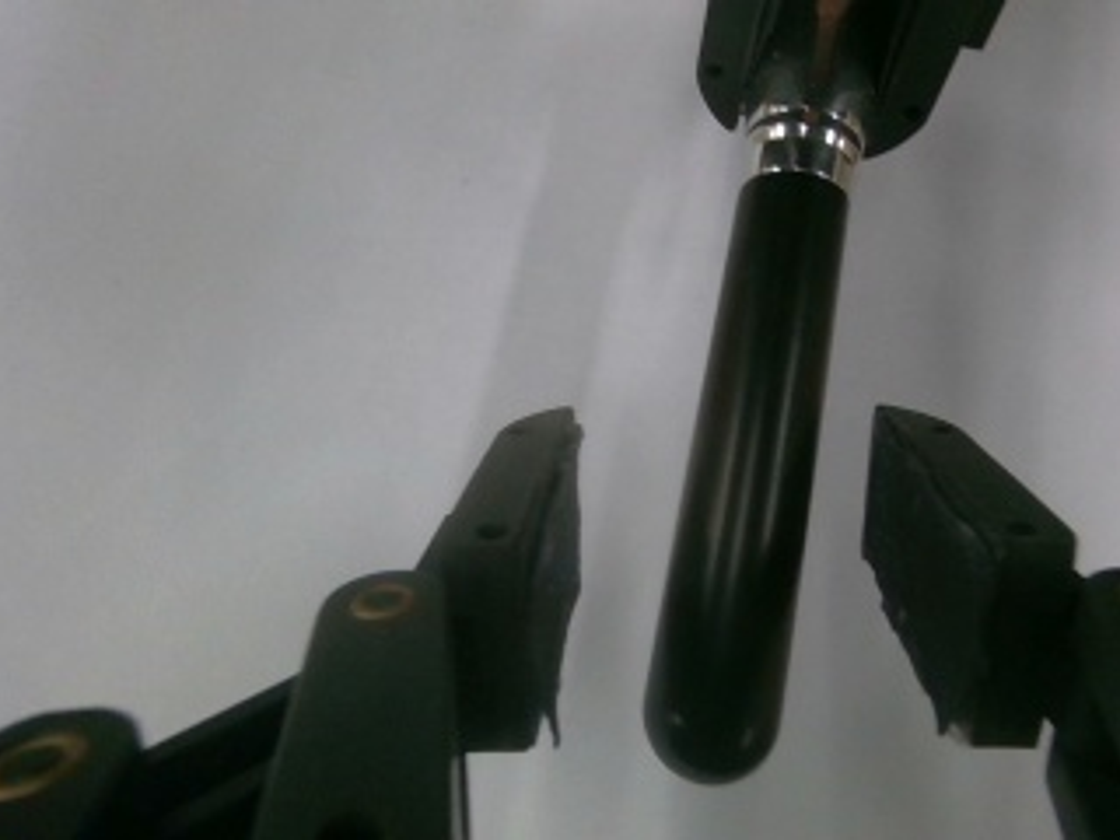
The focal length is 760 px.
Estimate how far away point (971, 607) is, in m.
0.072
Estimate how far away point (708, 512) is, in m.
0.094
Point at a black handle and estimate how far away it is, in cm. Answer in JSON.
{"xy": [715, 691], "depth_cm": 8.7}
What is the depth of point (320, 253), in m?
0.156
